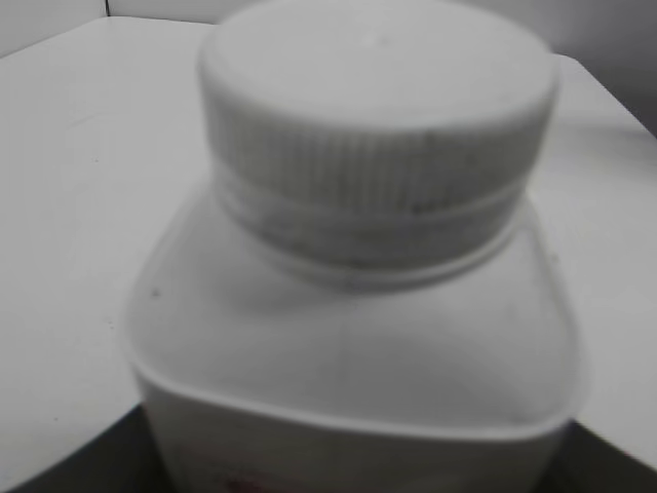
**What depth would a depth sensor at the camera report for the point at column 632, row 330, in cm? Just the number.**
21.3

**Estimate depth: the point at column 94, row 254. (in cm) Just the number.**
20.6

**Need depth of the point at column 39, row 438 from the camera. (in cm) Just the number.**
14.6

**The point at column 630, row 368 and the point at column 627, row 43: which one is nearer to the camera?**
point at column 630, row 368

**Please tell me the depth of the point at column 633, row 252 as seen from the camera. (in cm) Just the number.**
25.8

